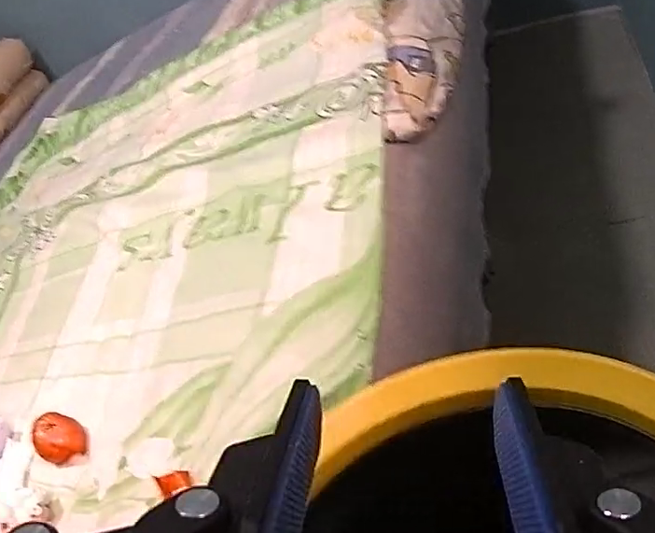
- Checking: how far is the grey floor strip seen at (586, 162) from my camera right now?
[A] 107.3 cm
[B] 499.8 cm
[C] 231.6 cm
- A
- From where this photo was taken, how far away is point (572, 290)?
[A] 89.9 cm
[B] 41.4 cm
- A
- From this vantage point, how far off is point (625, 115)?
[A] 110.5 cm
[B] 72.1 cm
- A
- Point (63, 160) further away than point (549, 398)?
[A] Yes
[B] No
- A
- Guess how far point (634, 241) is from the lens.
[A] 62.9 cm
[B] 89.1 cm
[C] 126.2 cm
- B
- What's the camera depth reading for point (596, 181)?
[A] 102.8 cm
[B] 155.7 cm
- A
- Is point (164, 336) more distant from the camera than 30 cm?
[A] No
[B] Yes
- B
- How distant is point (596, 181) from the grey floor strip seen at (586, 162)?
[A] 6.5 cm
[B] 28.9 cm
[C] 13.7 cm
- A
